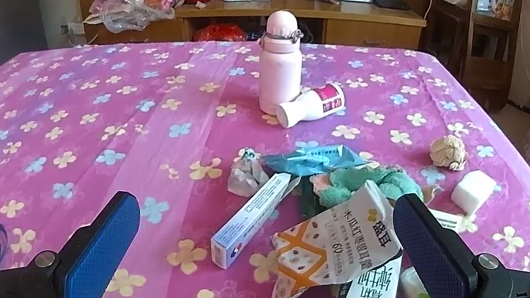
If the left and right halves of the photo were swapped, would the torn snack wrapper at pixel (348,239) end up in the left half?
yes
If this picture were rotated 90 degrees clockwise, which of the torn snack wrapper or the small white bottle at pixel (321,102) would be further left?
the torn snack wrapper
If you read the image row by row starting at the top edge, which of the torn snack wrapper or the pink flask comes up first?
the pink flask
